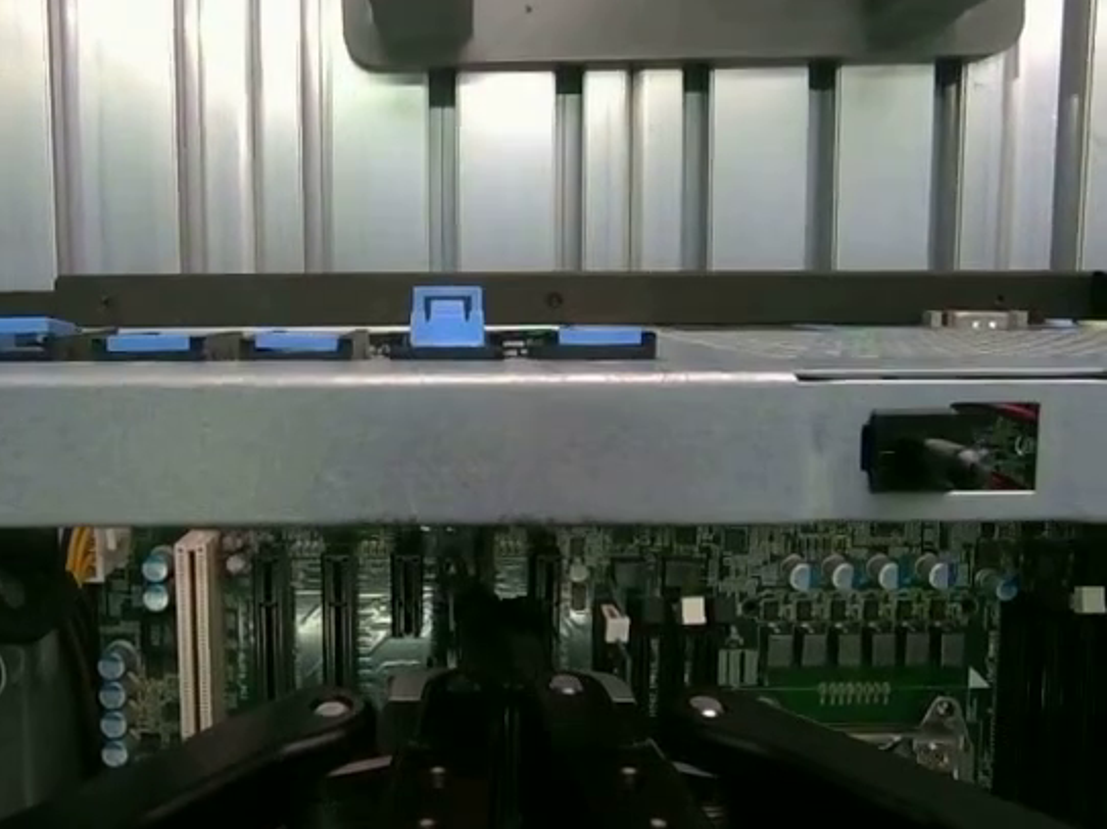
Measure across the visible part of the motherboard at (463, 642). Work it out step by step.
Physical size ≈ 27.3 cm
Edges: (100, 635), (996, 654)
Size in the image = sqrt((996 - 100)^2 + (654 - 635)^2) = 896 px
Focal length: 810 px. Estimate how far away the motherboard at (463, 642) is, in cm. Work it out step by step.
Distance = focal length * physical size / size in the image = 810 * 27.3 / 896 = 24.7 cm
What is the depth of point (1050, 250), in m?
0.254
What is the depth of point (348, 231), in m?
0.251
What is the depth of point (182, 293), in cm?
24.0
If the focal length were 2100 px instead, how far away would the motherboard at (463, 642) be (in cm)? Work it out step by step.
Distance = focal length * physical size / size in the image = 2100 * 27.3 / 896 = 64.0 cm
